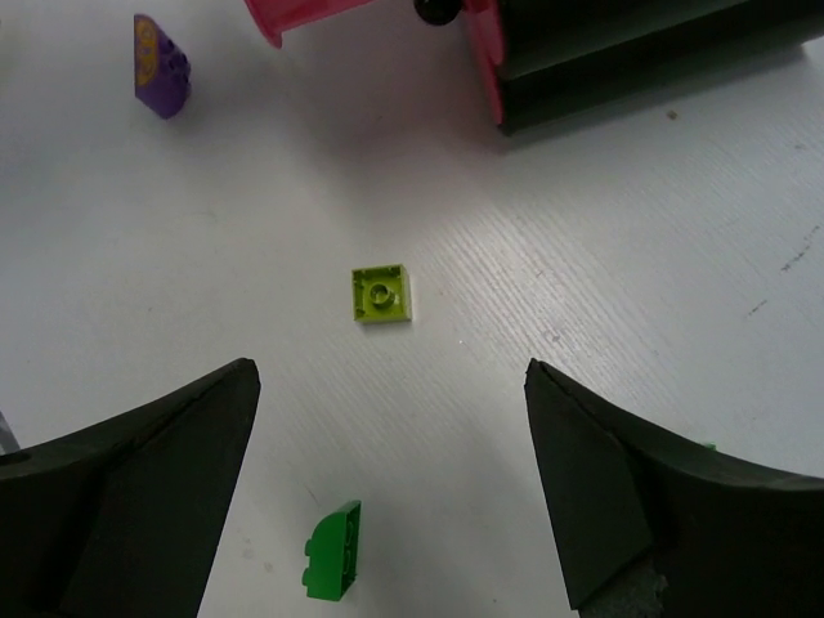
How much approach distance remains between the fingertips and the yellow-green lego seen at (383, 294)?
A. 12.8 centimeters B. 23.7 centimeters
A.
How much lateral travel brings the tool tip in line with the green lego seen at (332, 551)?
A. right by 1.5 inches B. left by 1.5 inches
B.
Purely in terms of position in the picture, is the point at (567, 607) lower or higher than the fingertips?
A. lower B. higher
A.
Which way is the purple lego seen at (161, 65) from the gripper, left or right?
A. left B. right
A.
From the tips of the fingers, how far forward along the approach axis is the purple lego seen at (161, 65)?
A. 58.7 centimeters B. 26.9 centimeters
B.
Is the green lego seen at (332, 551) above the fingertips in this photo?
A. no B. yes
A.
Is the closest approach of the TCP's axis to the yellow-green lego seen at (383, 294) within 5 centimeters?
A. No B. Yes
A.
